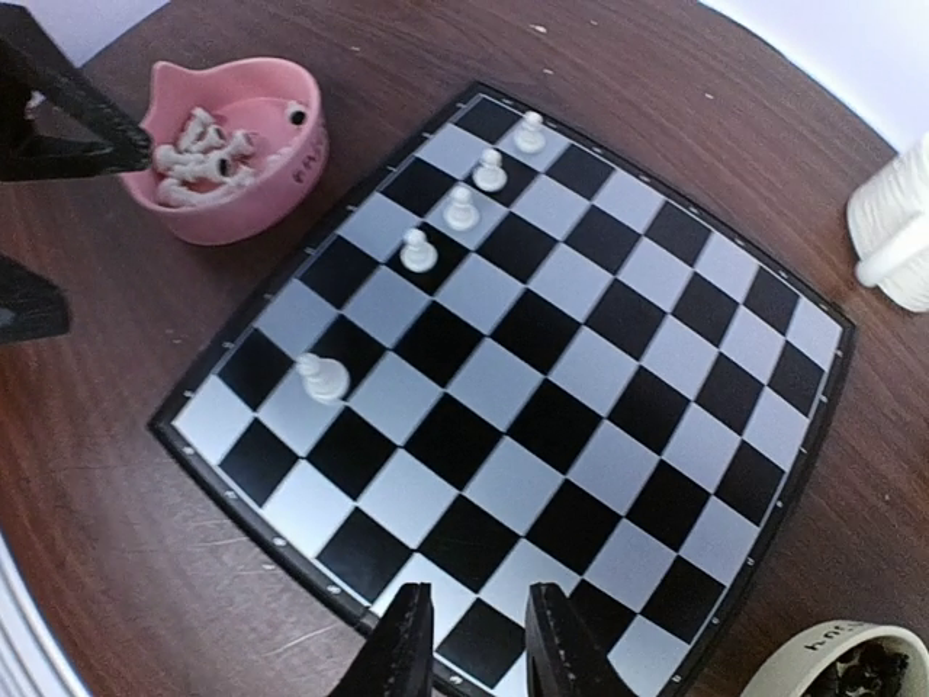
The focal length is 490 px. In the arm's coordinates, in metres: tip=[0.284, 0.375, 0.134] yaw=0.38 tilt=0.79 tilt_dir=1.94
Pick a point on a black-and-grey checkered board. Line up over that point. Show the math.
Black-and-grey checkered board: at (585, 407)
Spot straight below the gripper: (479, 569)
Error right in the picture ~ 0.049 m
Error up in the picture ~ 0.069 m
Picture right, in the arm's axes = (cos(yaw), sin(yaw)) = (cos(0.38), sin(0.38)) = (0.929, 0.371)
Picture up, in the arm's axes = (-sin(yaw), cos(yaw)) = (-0.371, 0.929)
Move = error right * picture right + error up * picture up = 0.049 * (0.929, 0.371) + 0.069 * (-0.371, 0.929) = (0.020, 0.082) m
Target = tip + move = (0.284, 0.375) + (0.020, 0.082) = (0.304, 0.457) m
Distance to move = sqrt(0.020**2 + 0.082**2) = 0.084 m
Lined up already (within 0.02 m)? 0.084 >= 0.02, so no
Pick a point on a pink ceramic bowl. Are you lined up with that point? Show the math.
Pink ceramic bowl: at (247, 93)
Spot straight below the gripper: (479, 569)
Error right in the picture ~ -0.152 m
Error up in the picture ~ 0.283 m
Picture right, in the arm's axes = (cos(yaw), sin(yaw)) = (cos(0.38), sin(0.38)) = (0.929, 0.371)
Picture up, in the arm's axes = (-sin(yaw), cos(yaw)) = (-0.371, 0.929)
Move = error right * picture right + error up * picture up = -0.152 * (0.929, 0.371) + 0.283 * (-0.371, 0.929) = (-0.246, 0.207) m
Target = tip + move = (0.284, 0.375) + (-0.246, 0.207) = (0.038, 0.582) m
Distance to move = sqrt((-0.246)**2 + 0.207**2) = 0.322 m
Lined up (within 0.02 m)? 0.322 >= 0.02, so no
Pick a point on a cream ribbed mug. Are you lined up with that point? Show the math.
Cream ribbed mug: at (889, 211)
Spot straight below the gripper: (479, 569)
Error right in the picture ~ 0.263 m
Error up in the picture ~ 0.173 m
Picture right, in the arm's axes = (cos(yaw), sin(yaw)) = (cos(0.38), sin(0.38)) = (0.929, 0.371)
Picture up, in the arm's axes = (-sin(yaw), cos(yaw)) = (-0.371, 0.929)
Move = error right * picture right + error up * picture up = 0.263 * (0.929, 0.371) + 0.173 * (-0.371, 0.929) = (0.180, 0.258) m
Target = tip + move = (0.284, 0.375) + (0.180, 0.258) = (0.464, 0.633) m
Distance to move = sqrt(0.180**2 + 0.258**2) = 0.315 m
Lined up (within 0.02 m)? 0.315 >= 0.02, so no
